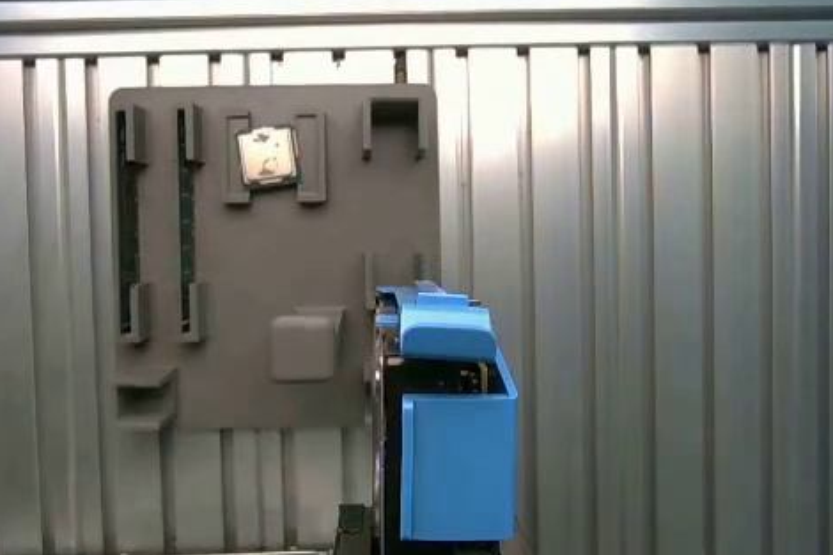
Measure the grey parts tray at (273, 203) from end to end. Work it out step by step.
Actual span ~ 21.5 cm
Edges: (273, 88), (280, 426)
Apparent span = sqrt((280 - 273)**2 + (426 - 88)**2) = 338 px
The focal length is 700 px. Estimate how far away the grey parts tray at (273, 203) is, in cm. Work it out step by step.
Depth = focal length * actual span / apparent span = 700 * 21.5 / 338 = 44.5 cm
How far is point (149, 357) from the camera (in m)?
0.444
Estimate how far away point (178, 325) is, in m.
0.424
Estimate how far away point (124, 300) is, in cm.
42.4
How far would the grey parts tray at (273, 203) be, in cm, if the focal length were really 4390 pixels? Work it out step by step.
Depth = focal length * actual span / apparent span = 4390 * 21.5 / 338 = 279.2 cm
